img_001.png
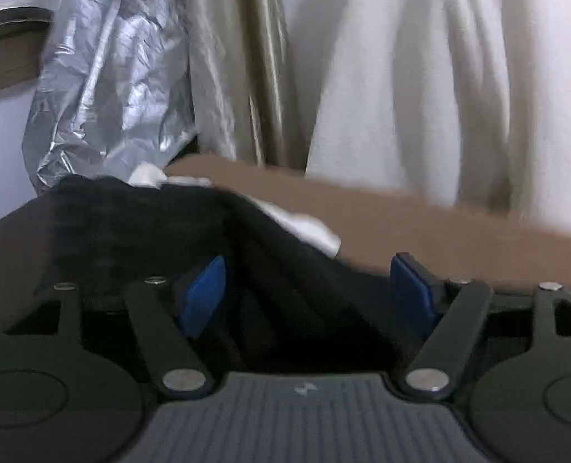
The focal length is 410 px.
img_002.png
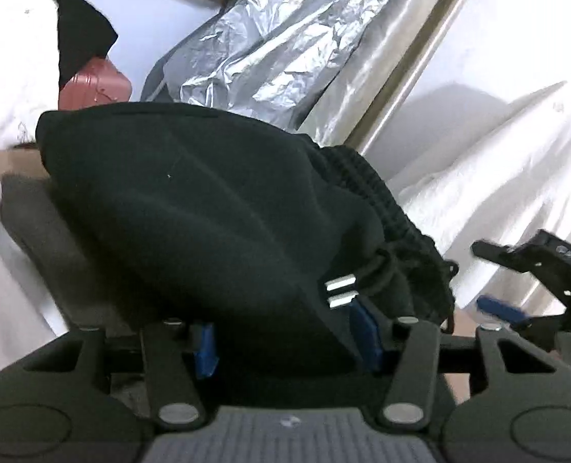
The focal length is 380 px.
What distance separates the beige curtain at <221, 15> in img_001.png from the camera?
The camera depth at the beige curtain at <221, 15> in img_001.png is 96.6 cm.
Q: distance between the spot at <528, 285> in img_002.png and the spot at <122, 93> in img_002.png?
A string stretched from the spot at <528, 285> in img_002.png to the spot at <122, 93> in img_002.png would measure 85.5 cm.
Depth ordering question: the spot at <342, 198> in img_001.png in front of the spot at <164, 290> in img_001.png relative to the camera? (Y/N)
N
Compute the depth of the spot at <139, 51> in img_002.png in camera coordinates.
Looking through the camera, the spot at <139, 51> in img_002.png is about 75.6 cm away.
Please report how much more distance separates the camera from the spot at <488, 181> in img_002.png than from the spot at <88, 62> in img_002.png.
The range offset of the spot at <488, 181> in img_002.png beyond the spot at <88, 62> in img_002.png is 36.9 cm.
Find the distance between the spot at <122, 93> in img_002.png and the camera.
Along the camera's viewing axis, the spot at <122, 93> in img_002.png is 51.4 cm out.
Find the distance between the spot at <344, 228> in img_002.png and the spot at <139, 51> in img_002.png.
In the real scene, the spot at <344, 228> in img_002.png and the spot at <139, 51> in img_002.png are separated by 70.8 cm, point to point.
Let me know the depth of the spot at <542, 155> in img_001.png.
The range from the camera to the spot at <542, 155> in img_001.png is 49.7 cm.
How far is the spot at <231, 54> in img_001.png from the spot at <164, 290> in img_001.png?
The real-world distance between the spot at <231, 54> in img_001.png and the spot at <164, 290> in img_001.png is approximately 103.7 cm.
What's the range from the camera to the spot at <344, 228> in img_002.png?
The z-distance from the camera to the spot at <344, 228> in img_002.png is 31.0 cm.
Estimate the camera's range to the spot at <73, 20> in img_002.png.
The depth of the spot at <73, 20> in img_002.png is 41.4 cm.
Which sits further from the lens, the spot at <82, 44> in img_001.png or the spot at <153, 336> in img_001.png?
Of the spot at <153, 336> in img_001.png and the spot at <82, 44> in img_001.png, the one with the larger depth is the spot at <82, 44> in img_001.png.
